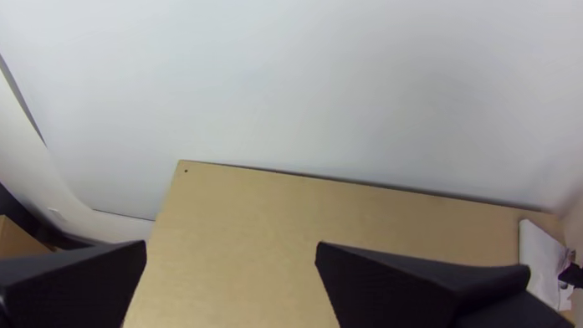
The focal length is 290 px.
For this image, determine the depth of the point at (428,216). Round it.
It's roughly 59 centimeters from the lens.
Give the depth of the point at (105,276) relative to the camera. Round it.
Estimated at 6 centimeters.
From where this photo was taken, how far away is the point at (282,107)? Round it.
Roughly 48 centimeters.
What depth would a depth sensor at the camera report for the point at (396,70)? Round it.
It's about 41 centimeters away.
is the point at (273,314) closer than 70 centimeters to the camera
yes
